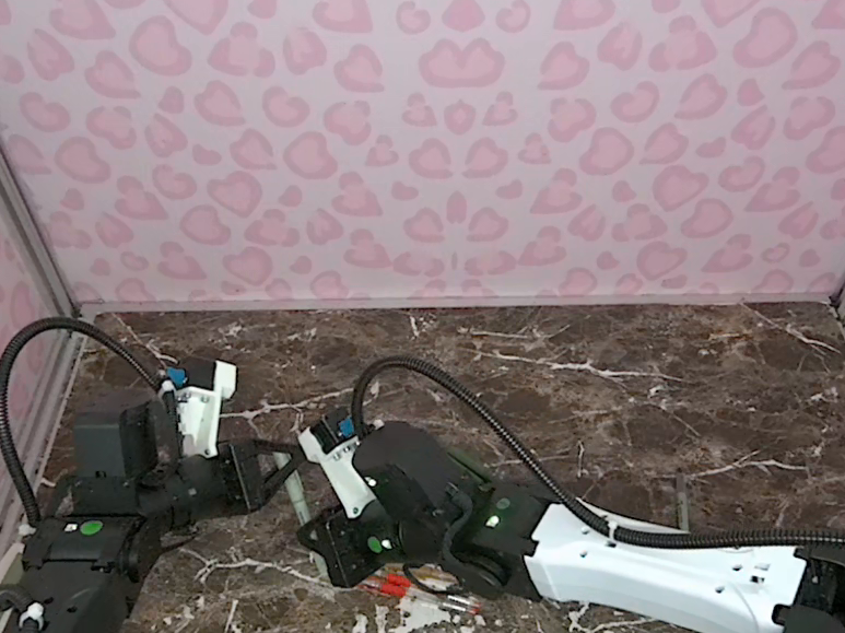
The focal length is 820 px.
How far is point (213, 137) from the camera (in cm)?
105.8
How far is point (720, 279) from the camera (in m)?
1.25
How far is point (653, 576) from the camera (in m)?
0.53
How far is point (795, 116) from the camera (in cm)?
103.6
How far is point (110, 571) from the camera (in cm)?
56.7
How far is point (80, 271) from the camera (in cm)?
121.8
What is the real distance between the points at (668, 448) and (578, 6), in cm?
55.3
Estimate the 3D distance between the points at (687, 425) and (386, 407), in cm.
40.2
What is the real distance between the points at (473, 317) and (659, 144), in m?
0.35
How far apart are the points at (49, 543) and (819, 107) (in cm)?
99.6
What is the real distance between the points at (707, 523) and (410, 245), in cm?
55.1
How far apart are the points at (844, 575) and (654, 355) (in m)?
0.70
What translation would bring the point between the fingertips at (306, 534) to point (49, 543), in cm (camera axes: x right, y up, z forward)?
-15.4, 3.7, -22.5
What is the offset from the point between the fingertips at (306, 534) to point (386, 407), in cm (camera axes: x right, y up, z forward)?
6.9, 11.3, 30.0
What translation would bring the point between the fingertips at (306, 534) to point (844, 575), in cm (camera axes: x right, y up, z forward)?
36.0, 4.0, -32.8
